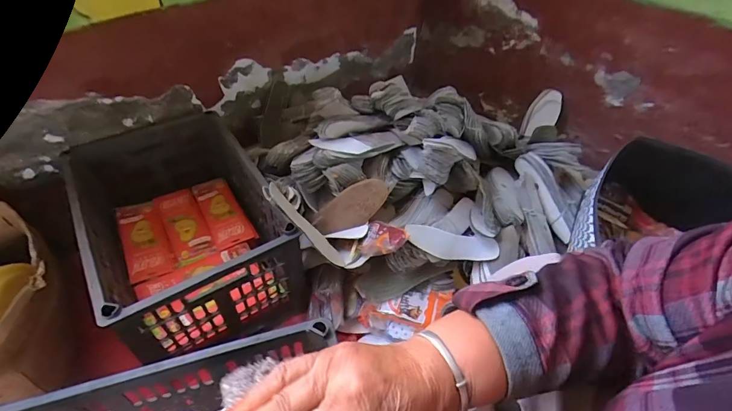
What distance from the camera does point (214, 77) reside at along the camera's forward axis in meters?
1.043

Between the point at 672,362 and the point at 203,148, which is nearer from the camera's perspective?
the point at 672,362

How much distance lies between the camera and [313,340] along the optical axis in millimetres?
571

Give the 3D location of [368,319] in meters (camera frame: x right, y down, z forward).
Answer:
(0.006, 0.241, 0.811)

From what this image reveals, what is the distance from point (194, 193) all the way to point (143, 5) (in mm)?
457

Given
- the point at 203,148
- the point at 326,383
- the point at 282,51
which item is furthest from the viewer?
the point at 282,51

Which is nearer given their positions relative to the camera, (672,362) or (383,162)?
(672,362)

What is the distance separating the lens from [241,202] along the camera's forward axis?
103.6cm

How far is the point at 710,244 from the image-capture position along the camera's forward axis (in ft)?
0.802

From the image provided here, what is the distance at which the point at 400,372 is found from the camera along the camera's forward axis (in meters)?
0.237

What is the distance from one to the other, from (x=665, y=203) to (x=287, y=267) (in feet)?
2.805

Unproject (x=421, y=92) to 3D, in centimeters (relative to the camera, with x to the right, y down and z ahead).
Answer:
(24.9, -51.1, 173.9)

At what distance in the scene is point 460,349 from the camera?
0.268 metres

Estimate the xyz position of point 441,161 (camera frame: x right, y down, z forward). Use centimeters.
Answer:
(15.1, -8.9, 77.4)

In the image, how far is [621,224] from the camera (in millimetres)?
796

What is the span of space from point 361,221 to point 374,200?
52 millimetres

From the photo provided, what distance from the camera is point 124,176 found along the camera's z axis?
3.192 ft

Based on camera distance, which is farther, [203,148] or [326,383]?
[203,148]

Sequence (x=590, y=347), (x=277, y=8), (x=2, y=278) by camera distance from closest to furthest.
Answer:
(x=590, y=347) → (x=2, y=278) → (x=277, y=8)

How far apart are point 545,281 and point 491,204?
537mm

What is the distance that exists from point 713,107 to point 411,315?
97.3 centimetres

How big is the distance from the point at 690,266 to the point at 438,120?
2.198ft

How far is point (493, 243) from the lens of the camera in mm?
804
